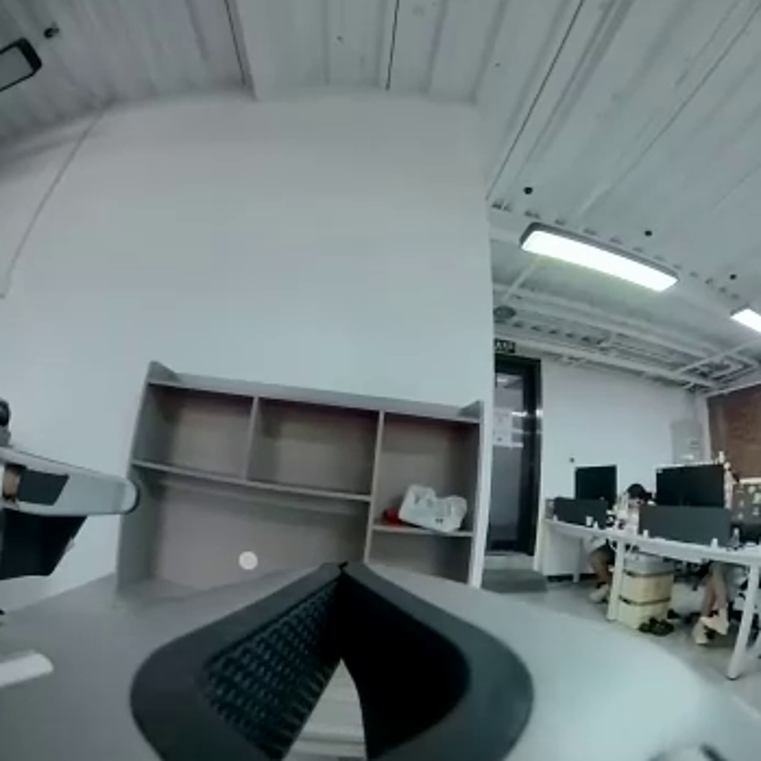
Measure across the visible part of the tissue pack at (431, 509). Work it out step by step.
Physical size ≈ 15.9 cm
Edge pixels: (401, 500), (463, 519)
Size in pixels = √((463 − 401)² + (519 − 500)²) = 65 px
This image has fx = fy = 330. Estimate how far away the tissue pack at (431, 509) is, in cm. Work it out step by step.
Distance from the camera = focal length × physical size ÷ size in pixels = 330 × 15.9 ÷ 65 = 80.7 cm
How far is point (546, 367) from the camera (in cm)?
374.1
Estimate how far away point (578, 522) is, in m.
2.826
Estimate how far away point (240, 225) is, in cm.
102.2
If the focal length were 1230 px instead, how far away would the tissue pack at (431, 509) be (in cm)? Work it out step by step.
Distance from the camera = focal length × physical size ÷ size in pixels = 1230 × 15.9 ÷ 65 = 300.9 cm
